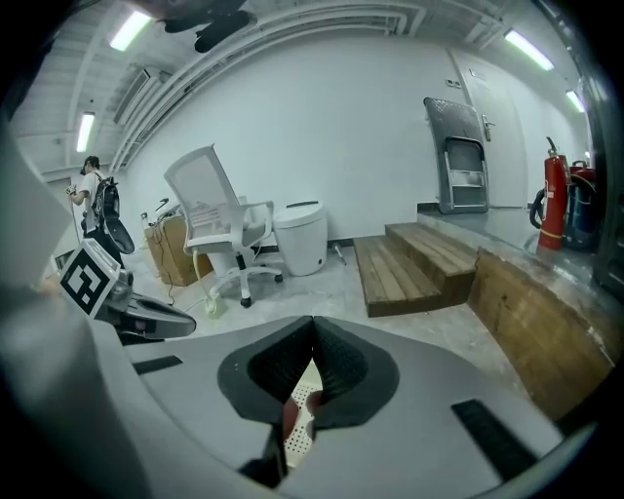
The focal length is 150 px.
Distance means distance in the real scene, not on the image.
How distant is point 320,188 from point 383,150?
0.725 meters

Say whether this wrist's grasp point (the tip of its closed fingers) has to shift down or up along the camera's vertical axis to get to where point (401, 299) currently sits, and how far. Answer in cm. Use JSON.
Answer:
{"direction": "down", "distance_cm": 19.0}

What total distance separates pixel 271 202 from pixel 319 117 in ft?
3.418

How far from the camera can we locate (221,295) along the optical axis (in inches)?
37.66

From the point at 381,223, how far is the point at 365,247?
0.417 metres

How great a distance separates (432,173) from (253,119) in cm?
197.0

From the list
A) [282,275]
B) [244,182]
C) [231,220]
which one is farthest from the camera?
[244,182]

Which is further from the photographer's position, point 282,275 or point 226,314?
point 282,275

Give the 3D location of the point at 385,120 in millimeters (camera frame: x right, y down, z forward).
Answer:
(699, -1186, 1096)

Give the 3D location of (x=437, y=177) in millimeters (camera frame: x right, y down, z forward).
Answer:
(1258, -662, 1165)

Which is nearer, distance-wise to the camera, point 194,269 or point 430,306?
point 430,306

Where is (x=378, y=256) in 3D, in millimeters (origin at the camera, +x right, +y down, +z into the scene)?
(463, 96, 988)

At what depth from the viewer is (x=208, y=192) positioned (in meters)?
0.666

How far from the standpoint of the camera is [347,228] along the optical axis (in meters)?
1.503

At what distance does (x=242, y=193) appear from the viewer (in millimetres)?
1567

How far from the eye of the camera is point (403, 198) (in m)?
1.305

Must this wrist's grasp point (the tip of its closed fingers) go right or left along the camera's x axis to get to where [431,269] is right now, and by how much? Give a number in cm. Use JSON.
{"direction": "right", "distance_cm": 59.4}

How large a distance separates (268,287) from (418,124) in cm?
202.8

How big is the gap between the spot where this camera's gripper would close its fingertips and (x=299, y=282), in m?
0.955

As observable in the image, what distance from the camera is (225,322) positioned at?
0.701 meters

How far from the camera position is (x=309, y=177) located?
4.588 feet

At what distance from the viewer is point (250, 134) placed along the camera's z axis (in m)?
1.340

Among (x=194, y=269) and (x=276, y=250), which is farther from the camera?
(x=276, y=250)

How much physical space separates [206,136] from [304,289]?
2.192 m

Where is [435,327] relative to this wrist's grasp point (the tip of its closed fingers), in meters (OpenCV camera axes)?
(0.519, 0.303, 0.357)

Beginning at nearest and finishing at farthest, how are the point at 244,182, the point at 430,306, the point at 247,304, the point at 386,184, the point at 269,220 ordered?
the point at 430,306 < the point at 247,304 < the point at 269,220 < the point at 386,184 < the point at 244,182

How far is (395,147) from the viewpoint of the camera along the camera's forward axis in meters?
1.167
